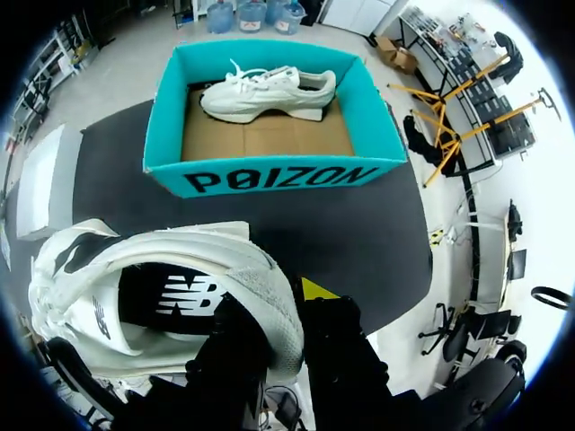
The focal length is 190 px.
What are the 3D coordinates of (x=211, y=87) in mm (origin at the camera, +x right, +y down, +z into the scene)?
(-162, -259, 311)

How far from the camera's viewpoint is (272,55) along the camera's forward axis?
11.97 inches

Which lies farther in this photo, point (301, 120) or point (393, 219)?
point (393, 219)

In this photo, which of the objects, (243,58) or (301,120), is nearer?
(243,58)

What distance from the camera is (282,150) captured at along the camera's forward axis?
1.284 ft

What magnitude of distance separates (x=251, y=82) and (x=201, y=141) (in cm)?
15.8

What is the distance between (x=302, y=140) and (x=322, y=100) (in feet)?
0.339

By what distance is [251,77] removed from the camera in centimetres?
33.2

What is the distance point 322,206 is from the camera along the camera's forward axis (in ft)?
1.311

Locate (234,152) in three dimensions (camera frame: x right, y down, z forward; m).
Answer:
(-0.111, -0.122, 0.366)

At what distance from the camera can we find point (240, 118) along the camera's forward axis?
36.1 cm

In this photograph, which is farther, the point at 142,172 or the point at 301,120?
the point at 301,120

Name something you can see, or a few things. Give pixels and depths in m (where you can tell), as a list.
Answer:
- sneaker [162, 268]
- teal shoebox [278, 174]: 0.285 m

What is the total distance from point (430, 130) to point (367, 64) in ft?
3.729

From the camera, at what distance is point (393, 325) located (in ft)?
4.072

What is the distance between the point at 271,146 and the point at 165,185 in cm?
22.9

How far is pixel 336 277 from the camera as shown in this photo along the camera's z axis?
386mm

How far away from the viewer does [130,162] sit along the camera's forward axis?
1.014 ft
